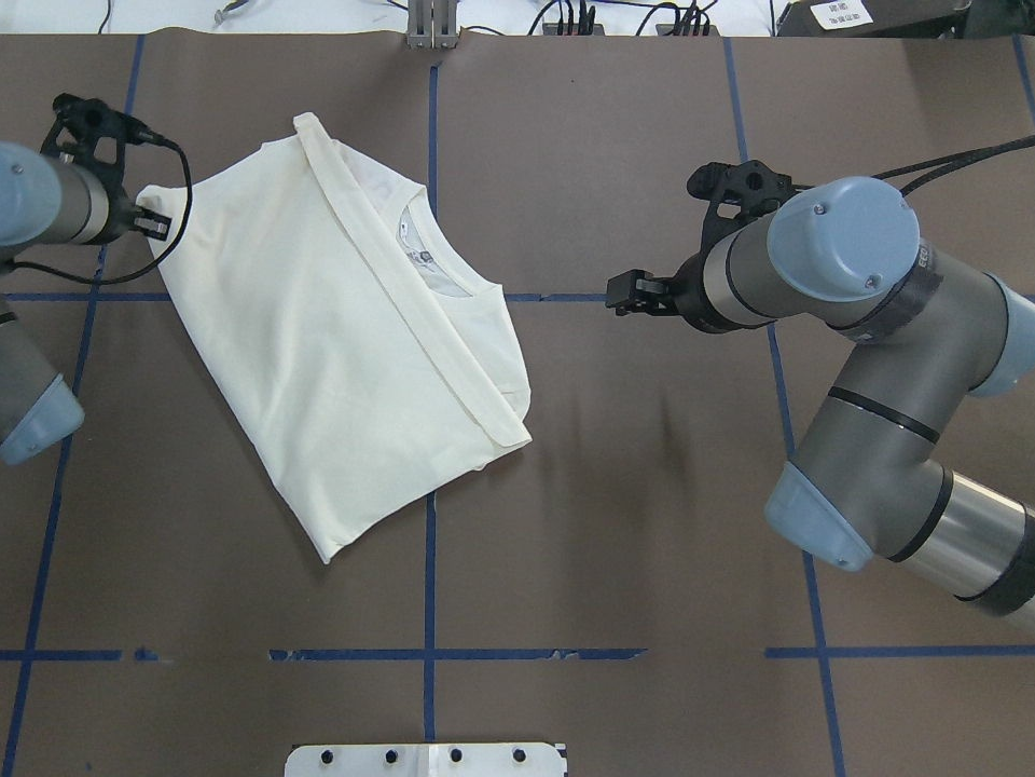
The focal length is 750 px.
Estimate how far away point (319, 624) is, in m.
0.77
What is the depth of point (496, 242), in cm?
93.0
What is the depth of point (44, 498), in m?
0.81
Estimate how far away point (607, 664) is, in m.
0.76
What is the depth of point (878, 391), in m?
0.50
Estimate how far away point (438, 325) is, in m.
0.87
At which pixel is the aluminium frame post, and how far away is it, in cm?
(431, 24), 99.0 cm
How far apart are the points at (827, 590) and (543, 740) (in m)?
0.34
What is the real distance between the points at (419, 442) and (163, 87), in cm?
59.5
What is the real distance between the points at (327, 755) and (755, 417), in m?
0.57
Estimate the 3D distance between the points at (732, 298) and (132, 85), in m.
0.84
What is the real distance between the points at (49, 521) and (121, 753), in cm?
24.8
